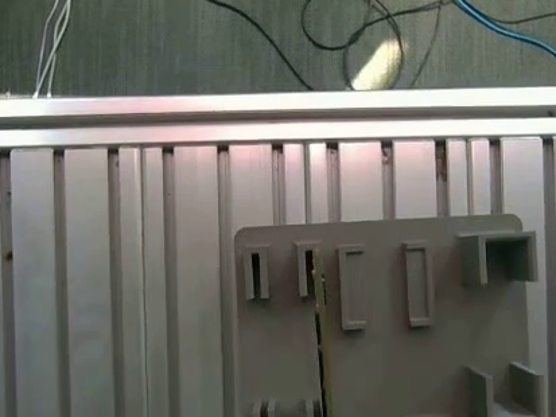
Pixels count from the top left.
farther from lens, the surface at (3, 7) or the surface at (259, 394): the surface at (3, 7)
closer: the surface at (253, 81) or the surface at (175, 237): the surface at (175, 237)
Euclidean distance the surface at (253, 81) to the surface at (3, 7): 0.61 metres
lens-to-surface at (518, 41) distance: 1.25 metres
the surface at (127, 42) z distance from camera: 1.27 metres
